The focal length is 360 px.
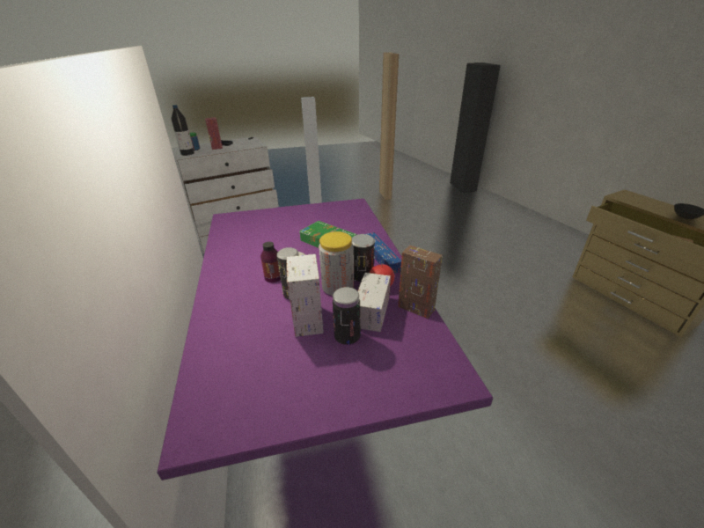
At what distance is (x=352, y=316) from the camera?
759mm

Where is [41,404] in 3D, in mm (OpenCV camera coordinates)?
(-403, 182, 466)

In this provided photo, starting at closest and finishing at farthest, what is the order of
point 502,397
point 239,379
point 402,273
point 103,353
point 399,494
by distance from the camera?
point 103,353, point 239,379, point 402,273, point 399,494, point 502,397

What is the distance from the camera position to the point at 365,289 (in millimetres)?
861

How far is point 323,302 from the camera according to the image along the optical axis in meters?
0.94

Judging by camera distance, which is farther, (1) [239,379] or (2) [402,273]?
(2) [402,273]

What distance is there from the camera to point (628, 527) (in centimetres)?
123.1

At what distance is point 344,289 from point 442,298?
161.5 centimetres

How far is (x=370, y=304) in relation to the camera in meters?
0.82

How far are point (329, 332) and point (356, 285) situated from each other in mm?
192

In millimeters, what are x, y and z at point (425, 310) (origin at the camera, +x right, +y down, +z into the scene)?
(177, 112, 867)

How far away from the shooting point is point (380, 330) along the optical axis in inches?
33.03

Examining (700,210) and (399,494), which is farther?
(700,210)

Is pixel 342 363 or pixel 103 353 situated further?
pixel 342 363

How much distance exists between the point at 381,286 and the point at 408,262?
0.09 metres

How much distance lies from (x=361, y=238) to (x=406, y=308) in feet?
0.72

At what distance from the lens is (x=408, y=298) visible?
881mm

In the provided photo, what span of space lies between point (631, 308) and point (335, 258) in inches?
84.91

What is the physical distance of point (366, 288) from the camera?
2.845 feet

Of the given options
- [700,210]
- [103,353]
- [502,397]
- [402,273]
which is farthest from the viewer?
[700,210]

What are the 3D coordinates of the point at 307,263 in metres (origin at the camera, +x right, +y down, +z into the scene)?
(-0.099, -0.001, 0.801)

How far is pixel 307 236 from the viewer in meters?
1.17

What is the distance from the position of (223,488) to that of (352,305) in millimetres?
1042
